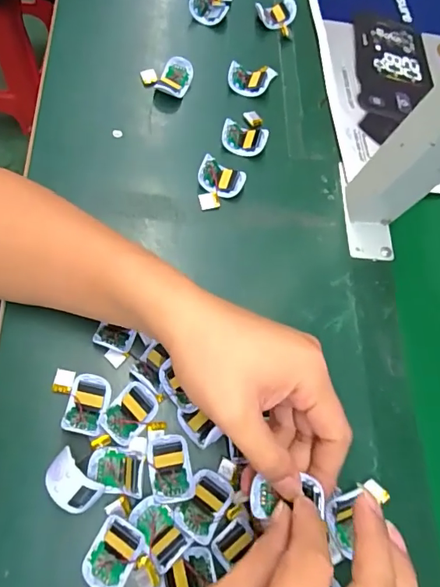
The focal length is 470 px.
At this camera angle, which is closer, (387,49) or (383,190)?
(383,190)

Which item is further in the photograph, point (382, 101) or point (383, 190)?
point (382, 101)

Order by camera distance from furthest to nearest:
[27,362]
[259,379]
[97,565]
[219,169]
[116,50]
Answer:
[116,50], [219,169], [27,362], [97,565], [259,379]

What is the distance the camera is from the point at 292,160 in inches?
18.11

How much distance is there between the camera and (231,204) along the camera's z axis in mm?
431

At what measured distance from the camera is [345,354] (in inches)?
16.03

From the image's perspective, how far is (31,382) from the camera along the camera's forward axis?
371mm

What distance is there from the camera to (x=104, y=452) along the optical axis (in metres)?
0.347

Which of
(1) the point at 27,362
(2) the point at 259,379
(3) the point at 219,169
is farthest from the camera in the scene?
(3) the point at 219,169

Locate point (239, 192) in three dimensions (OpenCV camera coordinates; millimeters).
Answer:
(16, -95, 429)

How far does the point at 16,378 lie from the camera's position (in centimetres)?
37.1

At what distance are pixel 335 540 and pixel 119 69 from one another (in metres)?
0.464

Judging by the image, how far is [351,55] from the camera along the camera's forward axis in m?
0.509

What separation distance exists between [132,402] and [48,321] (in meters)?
0.097

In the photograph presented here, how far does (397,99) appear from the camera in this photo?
0.504m

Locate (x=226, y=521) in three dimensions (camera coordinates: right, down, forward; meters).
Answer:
(0.002, 0.155, 0.352)

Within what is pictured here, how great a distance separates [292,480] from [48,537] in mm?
174

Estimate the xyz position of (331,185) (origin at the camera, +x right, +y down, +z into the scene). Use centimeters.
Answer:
(10.3, -10.5, 45.3)

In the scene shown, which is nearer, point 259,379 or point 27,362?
point 259,379

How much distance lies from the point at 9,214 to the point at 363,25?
17.66 inches

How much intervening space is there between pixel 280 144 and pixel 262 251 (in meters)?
0.119

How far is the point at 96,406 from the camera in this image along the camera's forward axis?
0.357 metres

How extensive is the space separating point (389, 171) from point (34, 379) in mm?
324
